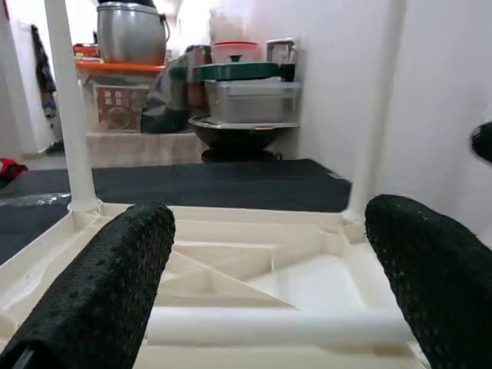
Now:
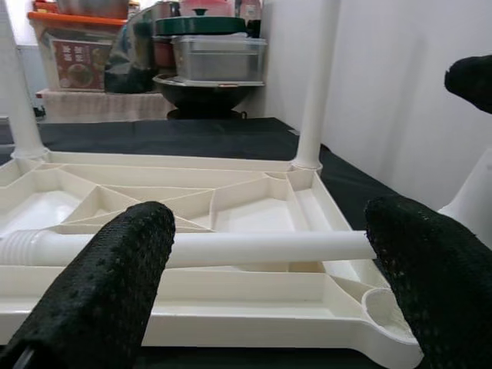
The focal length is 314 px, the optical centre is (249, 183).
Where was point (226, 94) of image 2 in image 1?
[261, 136]
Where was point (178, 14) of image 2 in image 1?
[211, 59]
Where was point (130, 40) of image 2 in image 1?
[166, 84]
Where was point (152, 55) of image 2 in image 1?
[186, 97]
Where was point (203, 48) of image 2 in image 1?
[239, 93]
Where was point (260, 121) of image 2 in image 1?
[297, 163]
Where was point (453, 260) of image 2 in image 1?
on the gripper
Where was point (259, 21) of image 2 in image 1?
[293, 66]
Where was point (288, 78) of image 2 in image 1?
[325, 121]
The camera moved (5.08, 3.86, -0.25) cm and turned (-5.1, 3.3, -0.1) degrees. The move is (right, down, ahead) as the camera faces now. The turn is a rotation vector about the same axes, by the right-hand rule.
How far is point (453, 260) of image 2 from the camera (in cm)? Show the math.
Match in image 1: it moves with the camera, so can't triangulate
Estimated depth ≈ 6.5 cm
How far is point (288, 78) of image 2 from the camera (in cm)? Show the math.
Match in image 1: (325, 121)
Lens distortion: small
With the camera's turn undone = (325, 121) rotated by (5.1, -3.3, 0.1) degrees = (308, 92)
Parallax in x = 308 - 288 = 20 px
Pixels from centre = 308 - 249 = 59 px
Depth = (focal length * move right - pixels from centre * move ahead) / parallax = (314 * 5.08 - 59 * (-0.25)) / 20 = (1595.12 - (-14.75)) / 20 = 1609.87 / 20 = 80.5 cm
